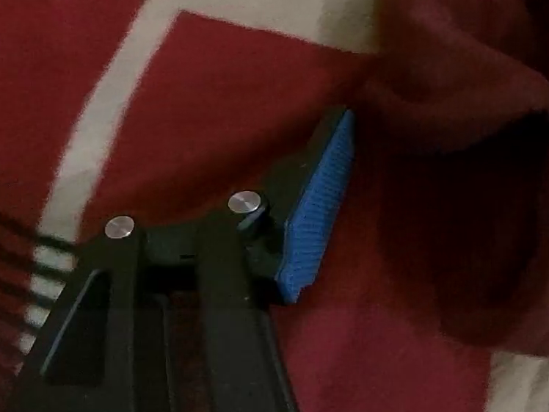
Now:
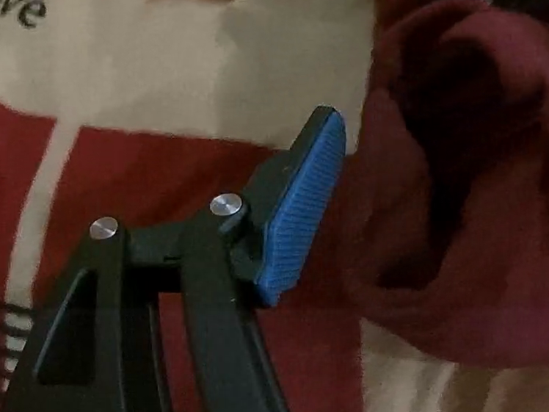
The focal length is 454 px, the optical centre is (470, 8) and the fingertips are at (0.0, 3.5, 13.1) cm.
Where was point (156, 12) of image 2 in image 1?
out of view
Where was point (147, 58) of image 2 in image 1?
out of view
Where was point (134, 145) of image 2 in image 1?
[243, 39]
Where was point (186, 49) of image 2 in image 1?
out of view
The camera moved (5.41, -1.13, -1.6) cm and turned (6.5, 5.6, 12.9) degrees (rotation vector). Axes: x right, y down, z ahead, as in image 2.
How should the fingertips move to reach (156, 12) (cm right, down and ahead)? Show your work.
Match in image 1: out of view, so can't triangulate
Depth by eye ≈ 17.9 cm
Right of the camera ≈ -15.0 cm
Down from the camera ≈ 0.2 cm
Offset = (right, down, depth) - fingertips = (-15.0, 0.2, 17.9) - (0.0, 3.5, 13.1) = (-15.0, -3.3, 4.8) cm
Between the fingers? no
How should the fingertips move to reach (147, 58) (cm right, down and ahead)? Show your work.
Match in image 1: out of view, so can't triangulate
Depth by eye ≈ 15.9 cm
Right of the camera ≈ -13.9 cm
Down from the camera ≈ 2.1 cm
Offset = (right, down, depth) - fingertips = (-13.9, 2.1, 15.9) - (0.0, 3.5, 13.1) = (-13.9, -1.4, 2.8) cm
Between the fingers? no
